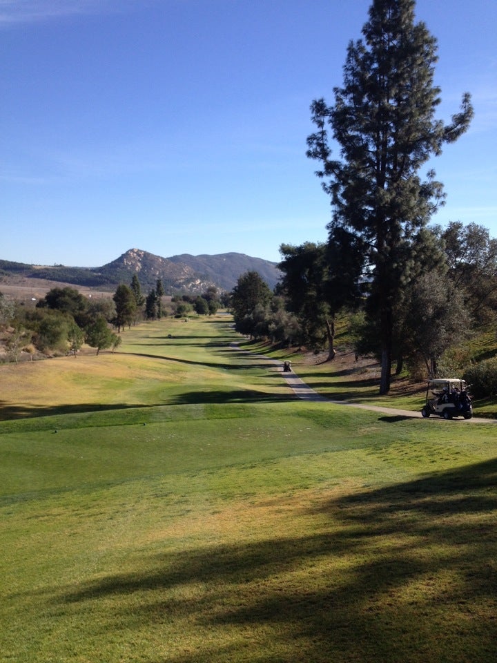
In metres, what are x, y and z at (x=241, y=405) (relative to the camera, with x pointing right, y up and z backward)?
(-0.40, -4.04, -29.66)

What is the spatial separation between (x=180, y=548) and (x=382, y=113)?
33101 millimetres

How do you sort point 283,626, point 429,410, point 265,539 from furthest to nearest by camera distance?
point 429,410, point 265,539, point 283,626

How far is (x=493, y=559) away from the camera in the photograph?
6473mm

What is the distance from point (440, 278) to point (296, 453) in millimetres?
25813

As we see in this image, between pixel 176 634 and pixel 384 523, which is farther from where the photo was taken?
pixel 384 523

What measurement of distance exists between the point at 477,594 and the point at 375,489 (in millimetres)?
6111

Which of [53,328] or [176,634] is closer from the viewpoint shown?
[176,634]

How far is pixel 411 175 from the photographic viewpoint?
36281 mm

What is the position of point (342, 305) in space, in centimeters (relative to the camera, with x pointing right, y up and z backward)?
(681, 187, -3903)

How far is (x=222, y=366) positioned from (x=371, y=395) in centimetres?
3052

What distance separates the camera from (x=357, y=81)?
35938 millimetres

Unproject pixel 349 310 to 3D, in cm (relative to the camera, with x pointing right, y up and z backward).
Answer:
(739, 154, -3947)

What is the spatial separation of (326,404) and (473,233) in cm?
3720

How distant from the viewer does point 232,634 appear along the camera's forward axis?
5.61 metres

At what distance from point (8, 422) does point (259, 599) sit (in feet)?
77.2

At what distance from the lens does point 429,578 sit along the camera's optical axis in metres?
6.22

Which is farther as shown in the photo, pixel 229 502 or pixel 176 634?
pixel 229 502

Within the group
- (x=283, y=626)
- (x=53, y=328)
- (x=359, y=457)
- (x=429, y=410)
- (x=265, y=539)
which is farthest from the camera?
(x=53, y=328)

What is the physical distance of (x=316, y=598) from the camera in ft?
20.2

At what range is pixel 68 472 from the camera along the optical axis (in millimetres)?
18047

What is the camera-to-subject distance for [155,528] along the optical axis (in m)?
11.0

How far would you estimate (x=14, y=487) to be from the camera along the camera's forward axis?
16484 mm
